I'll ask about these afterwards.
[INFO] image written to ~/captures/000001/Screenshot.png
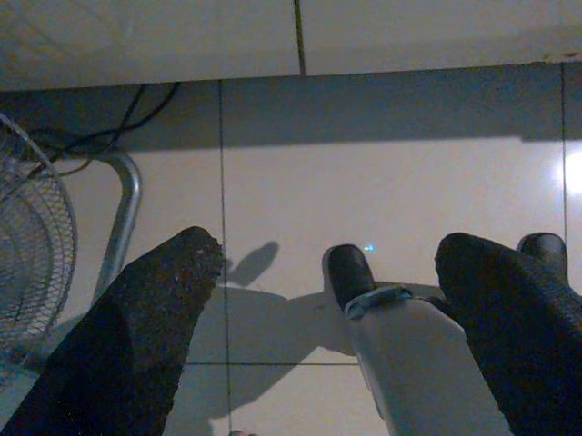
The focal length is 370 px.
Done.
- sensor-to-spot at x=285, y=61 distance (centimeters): 51.9
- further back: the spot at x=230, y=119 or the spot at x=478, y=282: spot at x=230, y=119
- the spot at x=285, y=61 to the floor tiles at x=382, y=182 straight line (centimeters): 24.8
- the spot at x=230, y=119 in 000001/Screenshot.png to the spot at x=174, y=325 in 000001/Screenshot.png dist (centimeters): 59.8
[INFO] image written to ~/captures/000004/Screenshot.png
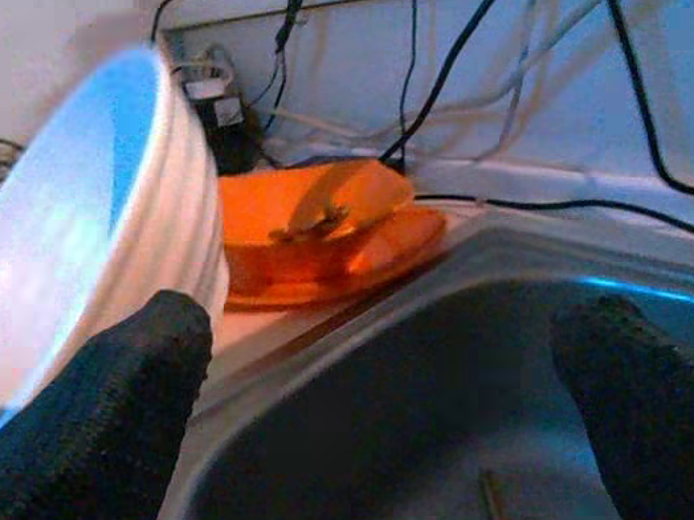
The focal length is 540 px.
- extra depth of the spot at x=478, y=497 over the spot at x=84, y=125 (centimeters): 18.7
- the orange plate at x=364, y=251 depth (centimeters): 42.1
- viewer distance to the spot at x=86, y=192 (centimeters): 25.1
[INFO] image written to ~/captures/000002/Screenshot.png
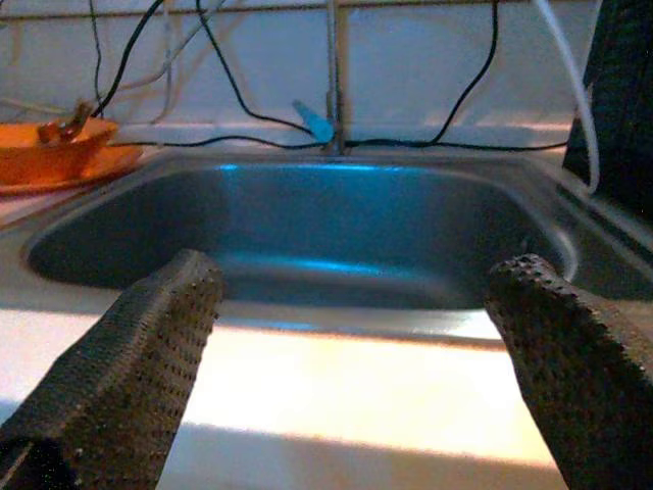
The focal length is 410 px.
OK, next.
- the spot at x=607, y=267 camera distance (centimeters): 29.4
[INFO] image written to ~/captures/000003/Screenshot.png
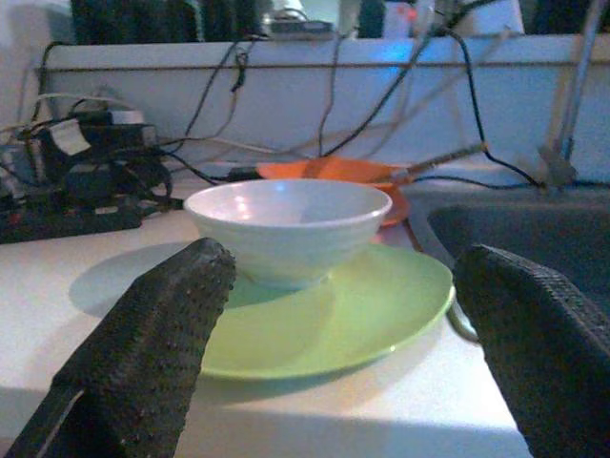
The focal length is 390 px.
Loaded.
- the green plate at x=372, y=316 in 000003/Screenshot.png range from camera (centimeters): 27.8
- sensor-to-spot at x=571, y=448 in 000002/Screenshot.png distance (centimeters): 7.1
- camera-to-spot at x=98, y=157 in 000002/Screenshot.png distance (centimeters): 54.2
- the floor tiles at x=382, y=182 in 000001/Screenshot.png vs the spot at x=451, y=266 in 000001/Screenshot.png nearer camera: spot at x=451, y=266 in 000001/Screenshot.png
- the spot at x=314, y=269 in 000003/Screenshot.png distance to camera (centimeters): 29.1
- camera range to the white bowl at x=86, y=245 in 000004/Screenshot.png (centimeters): 25.3
